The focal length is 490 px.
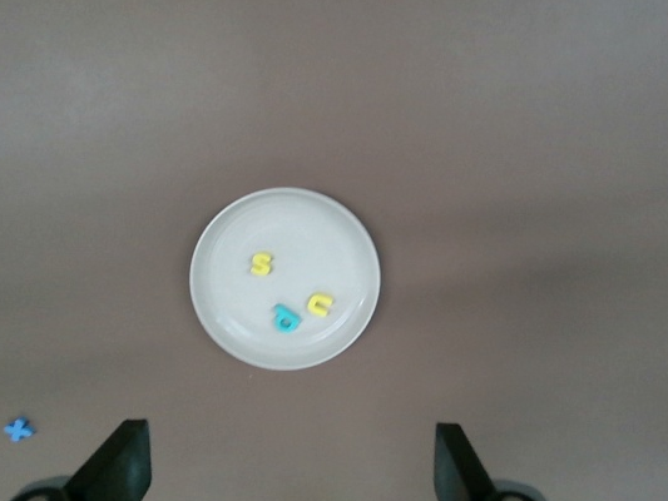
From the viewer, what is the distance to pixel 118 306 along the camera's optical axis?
529 millimetres

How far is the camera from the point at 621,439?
598mm

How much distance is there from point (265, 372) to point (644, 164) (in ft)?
1.557

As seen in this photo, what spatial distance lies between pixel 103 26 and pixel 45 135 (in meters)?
0.122

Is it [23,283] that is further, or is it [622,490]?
[622,490]

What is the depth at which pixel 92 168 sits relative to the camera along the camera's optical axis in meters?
0.492

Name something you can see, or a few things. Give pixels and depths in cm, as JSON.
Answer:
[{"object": "beige plate", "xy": [238, 330], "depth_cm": 53.3}]

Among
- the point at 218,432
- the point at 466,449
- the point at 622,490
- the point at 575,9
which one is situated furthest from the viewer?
the point at 622,490

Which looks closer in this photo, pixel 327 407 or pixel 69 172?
pixel 69 172

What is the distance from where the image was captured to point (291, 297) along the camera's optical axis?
0.530 metres

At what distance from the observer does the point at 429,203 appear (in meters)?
0.517

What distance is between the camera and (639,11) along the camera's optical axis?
0.482 m

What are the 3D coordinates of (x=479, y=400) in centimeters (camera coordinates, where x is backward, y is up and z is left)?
(-57.6, -17.9, -17.3)

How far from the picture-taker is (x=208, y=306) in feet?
1.699

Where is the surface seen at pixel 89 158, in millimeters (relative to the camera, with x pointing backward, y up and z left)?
(-490, 94, 249)

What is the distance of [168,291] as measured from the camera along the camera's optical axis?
52.8 centimetres

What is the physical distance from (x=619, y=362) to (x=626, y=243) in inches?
5.72

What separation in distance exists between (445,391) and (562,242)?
0.707 feet
